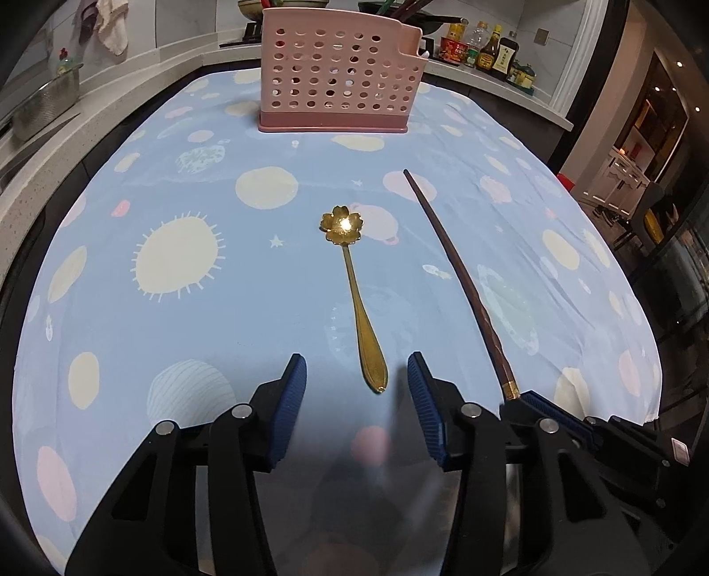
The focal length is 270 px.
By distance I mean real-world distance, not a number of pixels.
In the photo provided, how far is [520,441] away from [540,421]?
10 millimetres

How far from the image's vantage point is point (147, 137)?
8.93 inches

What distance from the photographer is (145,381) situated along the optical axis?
102 millimetres

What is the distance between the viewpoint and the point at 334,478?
97 mm

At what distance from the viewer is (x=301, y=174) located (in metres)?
0.209

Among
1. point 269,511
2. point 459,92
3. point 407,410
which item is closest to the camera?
point 269,511

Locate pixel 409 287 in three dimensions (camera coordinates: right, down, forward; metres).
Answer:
(0.033, 0.000, 0.162)

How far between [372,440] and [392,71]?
0.329 meters

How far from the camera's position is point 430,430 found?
0.268 feet

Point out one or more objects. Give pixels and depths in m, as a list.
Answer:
- gold spoon (355, 288): 0.155 m

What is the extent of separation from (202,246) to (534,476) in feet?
0.649

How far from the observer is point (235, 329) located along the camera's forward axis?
129 mm

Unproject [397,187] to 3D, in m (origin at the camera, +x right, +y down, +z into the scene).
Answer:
(0.036, -0.085, 0.219)

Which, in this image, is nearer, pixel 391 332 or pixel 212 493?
pixel 212 493

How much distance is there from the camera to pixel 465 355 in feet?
0.464

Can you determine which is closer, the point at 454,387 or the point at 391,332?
the point at 454,387

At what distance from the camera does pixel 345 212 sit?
175 mm

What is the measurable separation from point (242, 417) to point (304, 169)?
0.200 meters
